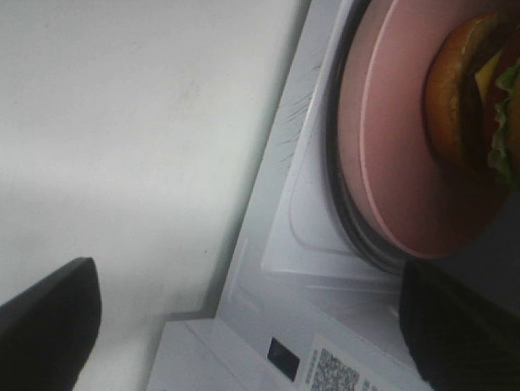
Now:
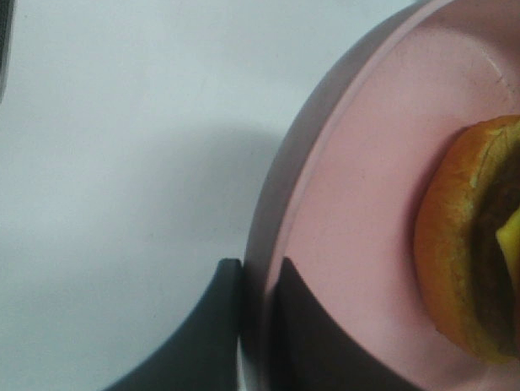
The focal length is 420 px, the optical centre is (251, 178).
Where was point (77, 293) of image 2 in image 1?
out of view
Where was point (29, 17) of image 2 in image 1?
out of view
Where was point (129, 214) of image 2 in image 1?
out of view
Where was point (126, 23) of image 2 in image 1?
out of view
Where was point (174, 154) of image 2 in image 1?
out of view
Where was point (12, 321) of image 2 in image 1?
out of view
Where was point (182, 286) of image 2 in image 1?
out of view
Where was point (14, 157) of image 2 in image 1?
out of view
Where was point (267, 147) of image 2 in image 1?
out of view
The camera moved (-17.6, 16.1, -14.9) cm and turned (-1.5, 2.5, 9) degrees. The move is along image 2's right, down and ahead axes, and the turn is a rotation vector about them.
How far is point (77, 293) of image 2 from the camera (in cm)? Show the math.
Match in image 1: out of view, so can't triangulate
Depth by eye ≈ 25.1 cm
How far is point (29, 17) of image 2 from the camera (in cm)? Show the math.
Match in image 1: out of view, so can't triangulate
Depth by eye ≈ 22.0 cm
